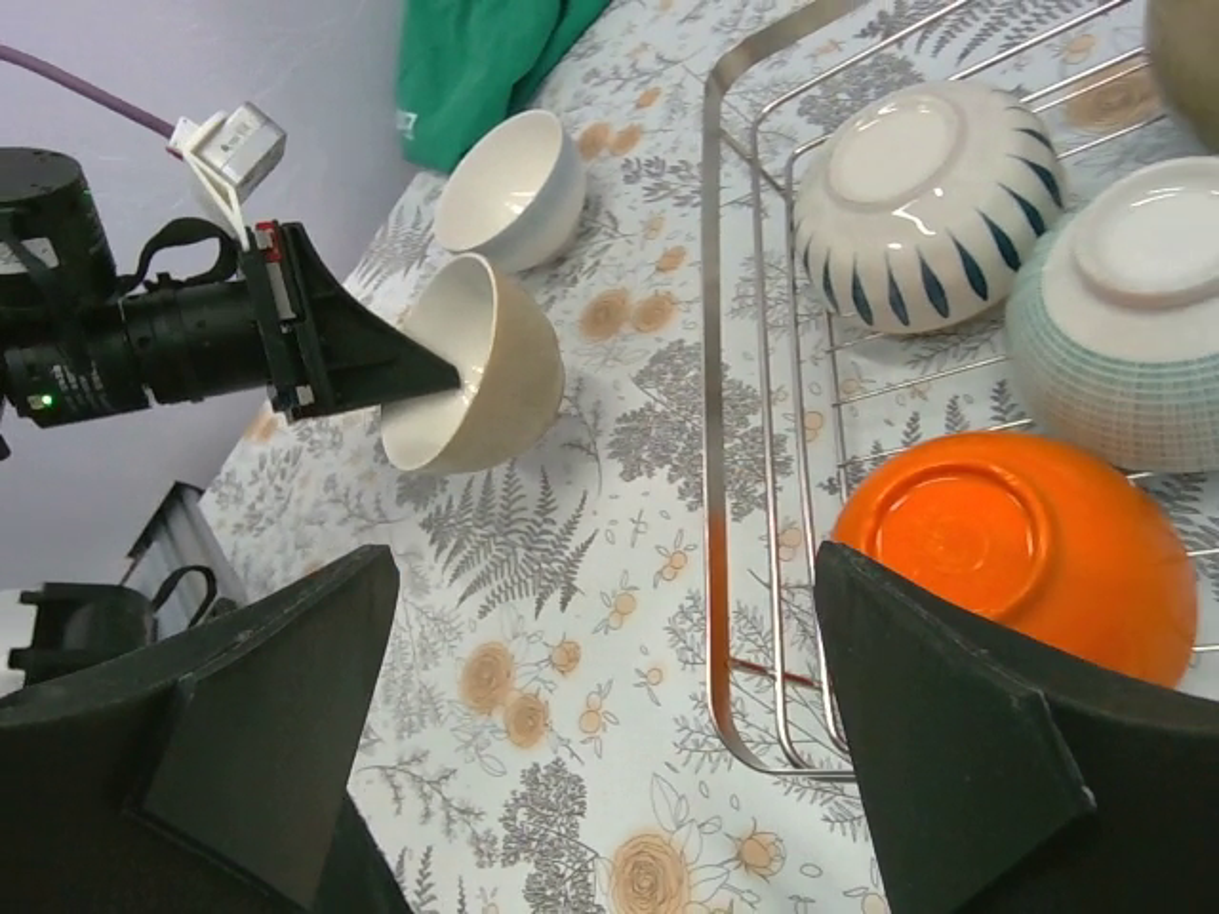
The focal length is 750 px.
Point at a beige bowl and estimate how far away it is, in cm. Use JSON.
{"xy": [477, 318], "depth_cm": 41.6}
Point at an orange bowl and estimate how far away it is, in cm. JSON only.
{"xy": [1014, 524], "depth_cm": 21.6}
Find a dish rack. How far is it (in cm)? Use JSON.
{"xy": [802, 372], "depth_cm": 38.0}
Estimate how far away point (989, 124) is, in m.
0.283
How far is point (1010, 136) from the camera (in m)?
0.281
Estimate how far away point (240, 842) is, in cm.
8.8
